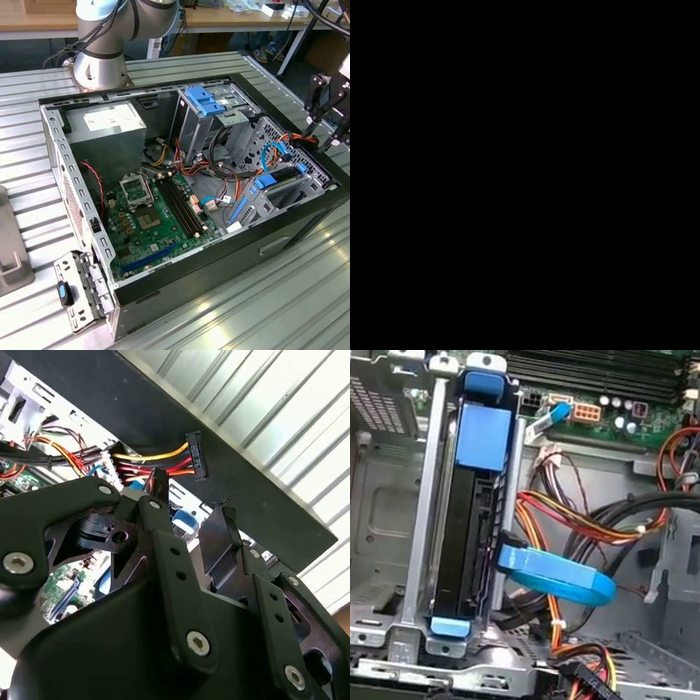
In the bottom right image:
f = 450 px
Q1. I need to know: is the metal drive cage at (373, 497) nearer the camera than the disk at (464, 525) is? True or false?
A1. False

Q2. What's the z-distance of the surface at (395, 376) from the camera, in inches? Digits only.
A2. 8.3

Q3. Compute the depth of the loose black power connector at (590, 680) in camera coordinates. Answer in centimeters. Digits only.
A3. 17.6

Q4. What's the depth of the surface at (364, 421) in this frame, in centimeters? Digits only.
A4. 30.1

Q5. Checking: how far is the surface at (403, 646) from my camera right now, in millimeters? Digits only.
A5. 194

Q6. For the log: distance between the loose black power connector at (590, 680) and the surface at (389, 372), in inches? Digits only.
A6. 6.3

